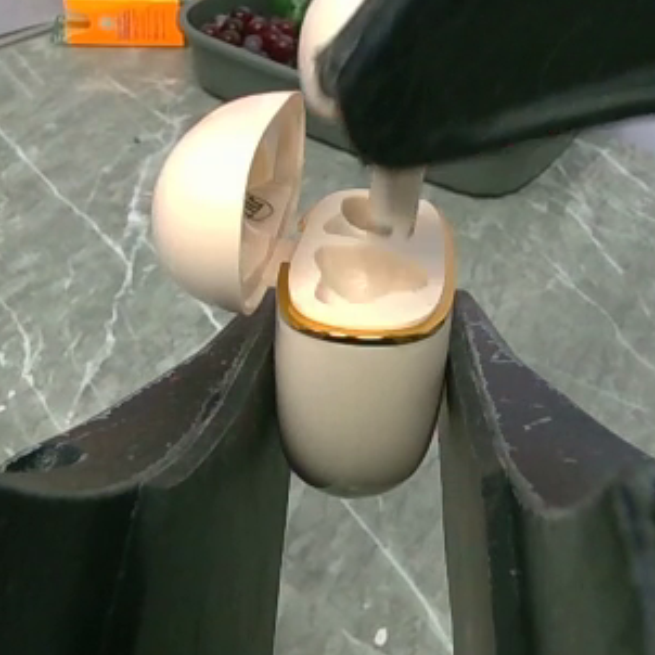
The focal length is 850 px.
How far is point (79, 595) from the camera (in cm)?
5.3
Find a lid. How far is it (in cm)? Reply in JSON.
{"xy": [224, 209], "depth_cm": 9.6}
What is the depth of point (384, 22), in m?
0.081
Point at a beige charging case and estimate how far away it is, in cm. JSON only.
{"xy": [363, 298], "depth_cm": 10.3}
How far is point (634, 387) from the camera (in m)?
0.512
